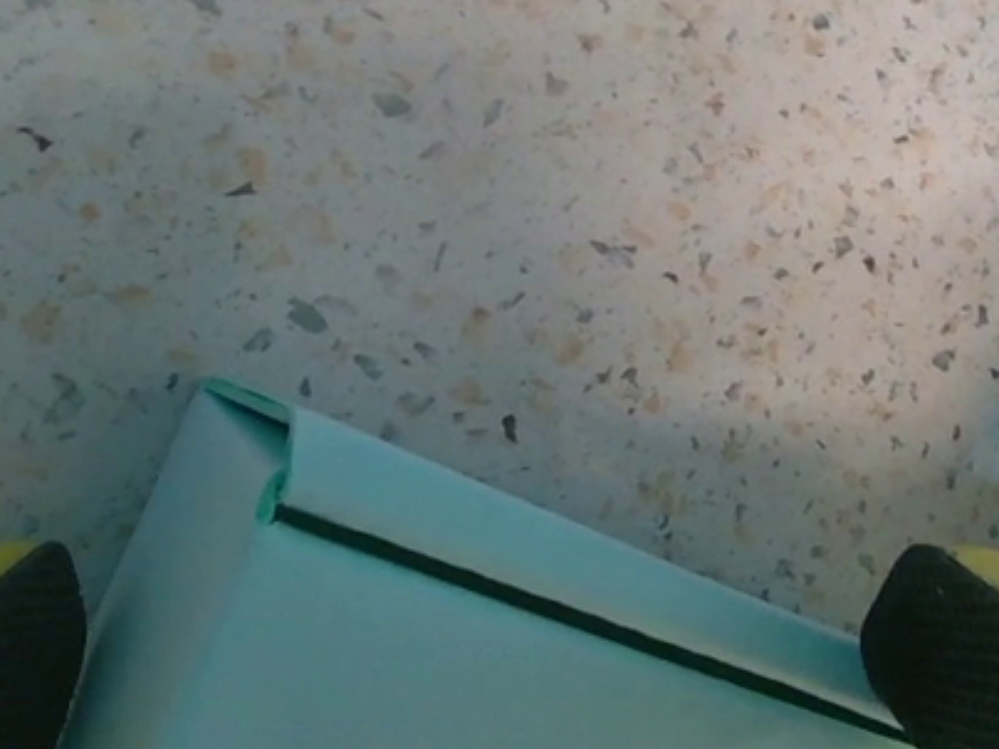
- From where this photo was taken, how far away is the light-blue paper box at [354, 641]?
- around 3.0 in
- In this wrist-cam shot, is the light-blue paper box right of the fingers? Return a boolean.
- false
